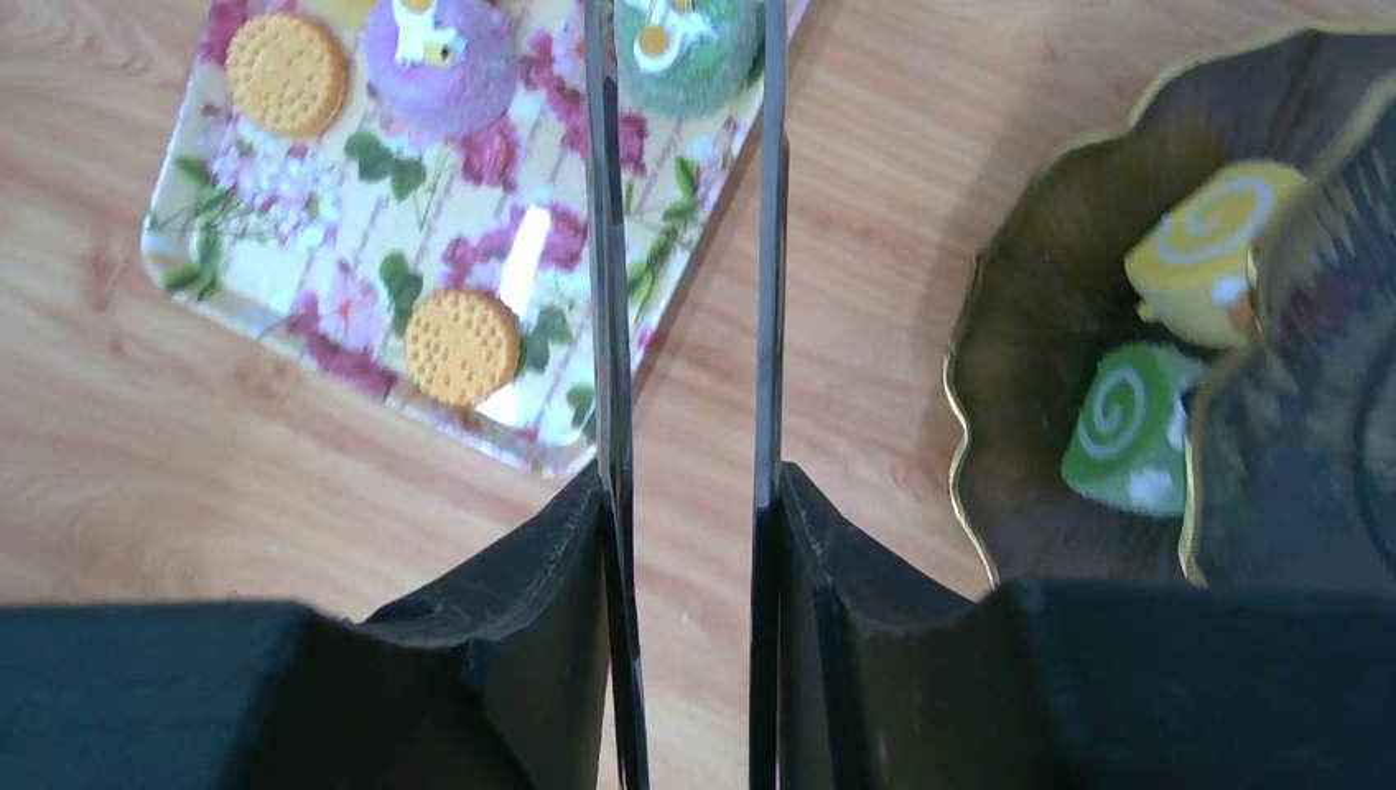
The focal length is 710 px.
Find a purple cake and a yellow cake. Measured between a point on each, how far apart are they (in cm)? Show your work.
Purple cake: at (448, 99), depth ~ 26.2 cm
Yellow cake: at (1189, 262), depth ~ 24.1 cm
Offset in the image plane ~ 27.0 cm
Depth offset = 26.2 - 24.1 = 2.1 cm
Straight-line distance = sqrt(offset in the image plane**2 + depth offset**2) = sqrt(27.0**2 + 2.1**2) = 27.1 cm
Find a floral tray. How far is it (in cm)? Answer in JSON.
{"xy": [303, 239], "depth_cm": 30.2}
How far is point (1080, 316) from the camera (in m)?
0.275
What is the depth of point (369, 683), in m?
0.045
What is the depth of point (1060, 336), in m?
0.275
